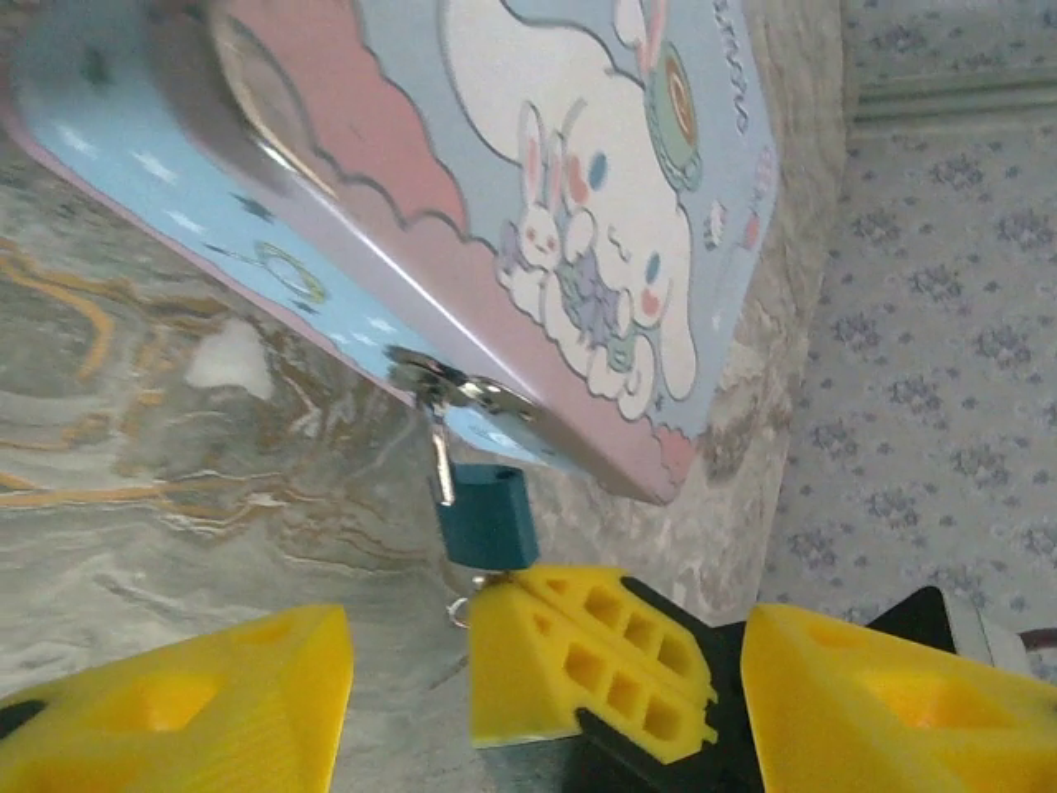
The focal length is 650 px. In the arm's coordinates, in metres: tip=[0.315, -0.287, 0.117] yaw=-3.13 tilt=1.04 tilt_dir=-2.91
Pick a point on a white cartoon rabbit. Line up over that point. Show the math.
White cartoon rabbit: pixel (537, 255)
Where the gripper would land: (161, 492)
Error right in the image ≈ 0.035 m
Error up in the image ≈ 0.052 m
Image right, in the arm's axes = (cos(yaw), sin(yaw)) = (cos(-3.13), sin(-3.13)) = (-1.000, -0.012)
Image up, in the arm's axes = (-sin(yaw), cos(yaw)) = (0.012, -1.000)
Move = error right · image right + error up · image up = 0.035 · (-1.000, -0.012) + 0.052 · (0.012, -1.000) = (-0.034, -0.052) m
Goal = tip + move = (0.315, -0.287) + (-0.034, -0.052) = (0.281, -0.339) m
Length of the move = √((-0.034)² + (-0.052)²) = 0.062 m
Lined up before moving (within 0.02 m)? 0.062 ≥ 0.02, so no
